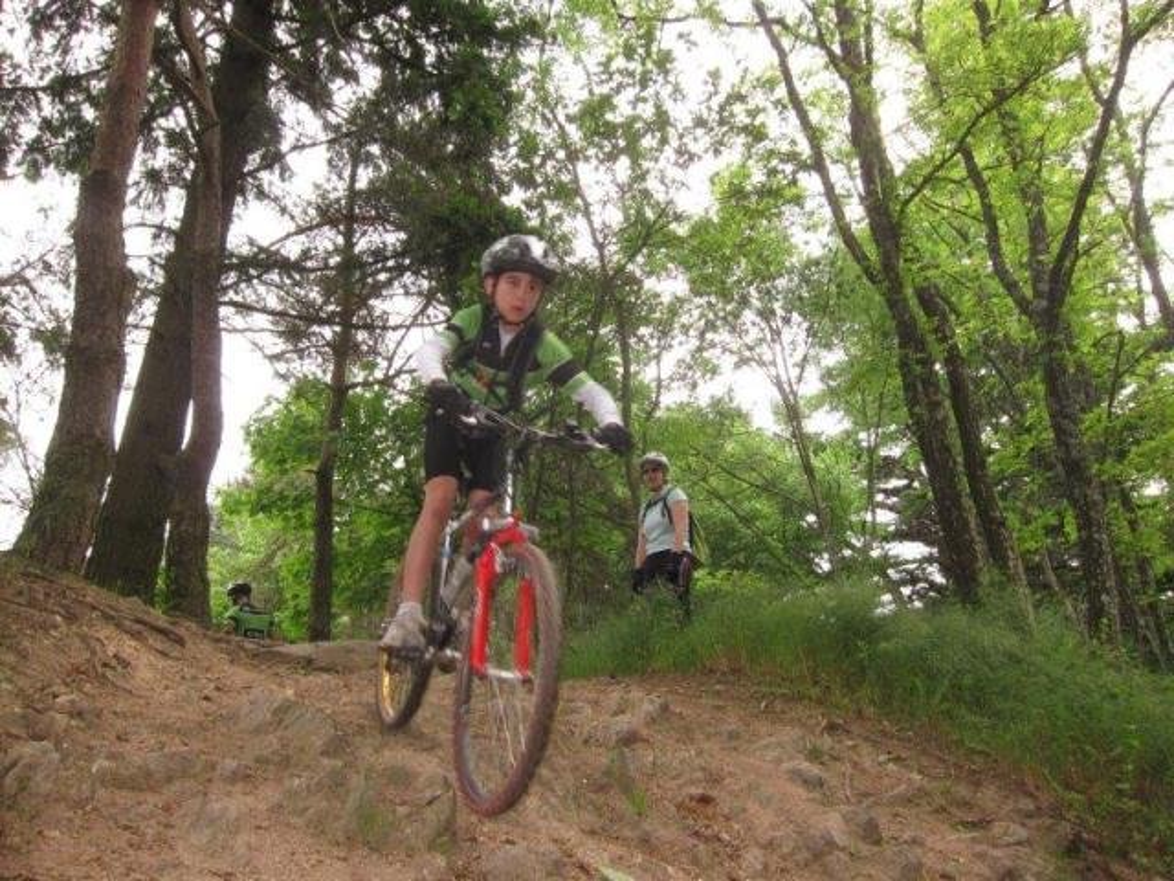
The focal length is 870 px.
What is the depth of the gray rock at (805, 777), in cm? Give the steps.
Edges: (786, 765), (825, 785)
Physical span ~ 28.0 cm
Apparent span = sqrt((825 - 786)**2 + (785 - 765)**2) = 44 px
Depth = focal length * physical span / apparent span = 870 * 28.0 / 44 = 553.6 cm
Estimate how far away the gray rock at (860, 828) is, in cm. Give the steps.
Edges: (845, 823), (880, 823)
Physical span ~ 20.4 cm
Apparent span = 880 - 845 = 35 px
Depth = focal length * physical span / apparent span = 870 * 20.4 / 35 = 507.1 cm
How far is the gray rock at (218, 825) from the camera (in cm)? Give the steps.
Edges: (214, 796), (214, 853)
Physical span ~ 21.4 cm
Apparent span = 853 - 796 = 57 px
Depth = focal length * physical span / apparent span = 870 * 21.4 / 57 = 326.6 cm
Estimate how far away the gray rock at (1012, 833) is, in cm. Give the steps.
Edges: (990, 834), (1028, 834)
Physical span ~ 23.1 cm
Apparent span = 1028 - 990 = 38 px
Depth = focal length * physical span / apparent span = 870 * 23.1 / 38 = 528.9 cm
